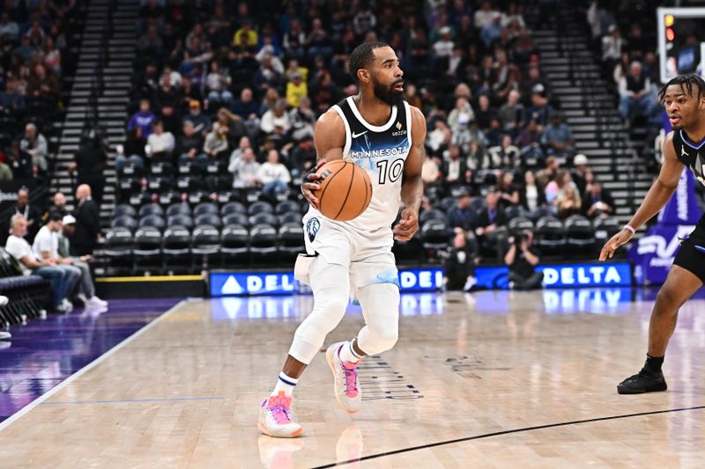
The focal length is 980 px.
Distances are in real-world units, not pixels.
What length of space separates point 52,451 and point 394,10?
66.1ft

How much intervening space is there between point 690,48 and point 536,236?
4.42 m

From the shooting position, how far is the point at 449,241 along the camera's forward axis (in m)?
17.7

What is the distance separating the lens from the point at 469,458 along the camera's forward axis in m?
4.58

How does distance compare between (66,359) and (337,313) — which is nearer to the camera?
(337,313)

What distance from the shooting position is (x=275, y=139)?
760 inches

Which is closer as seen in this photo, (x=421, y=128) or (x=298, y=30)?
(x=421, y=128)

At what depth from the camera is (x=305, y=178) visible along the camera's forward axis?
17.2 feet

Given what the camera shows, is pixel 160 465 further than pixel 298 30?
No

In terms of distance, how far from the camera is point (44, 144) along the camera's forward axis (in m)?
19.9

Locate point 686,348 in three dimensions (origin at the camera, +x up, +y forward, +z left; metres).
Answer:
(-1.00, 8.59, -2.92)

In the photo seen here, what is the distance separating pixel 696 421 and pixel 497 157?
46.8 ft

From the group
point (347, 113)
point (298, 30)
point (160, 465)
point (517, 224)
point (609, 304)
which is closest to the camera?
point (160, 465)

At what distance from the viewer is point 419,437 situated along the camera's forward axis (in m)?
5.08

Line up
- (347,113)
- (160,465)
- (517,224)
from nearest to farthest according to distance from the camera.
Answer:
(160,465) → (347,113) → (517,224)

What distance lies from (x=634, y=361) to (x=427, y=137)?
12178mm

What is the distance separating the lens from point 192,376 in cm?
759

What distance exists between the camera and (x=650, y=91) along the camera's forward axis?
21.0 m

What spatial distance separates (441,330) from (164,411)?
17.3 ft

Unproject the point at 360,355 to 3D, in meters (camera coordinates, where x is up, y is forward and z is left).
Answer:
(-0.71, 5.77, -0.05)

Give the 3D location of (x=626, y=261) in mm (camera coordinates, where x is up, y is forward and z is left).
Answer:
(-487, 17547, -4876)

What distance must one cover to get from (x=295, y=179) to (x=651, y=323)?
41.6 ft

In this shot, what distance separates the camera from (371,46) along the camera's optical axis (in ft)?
18.2
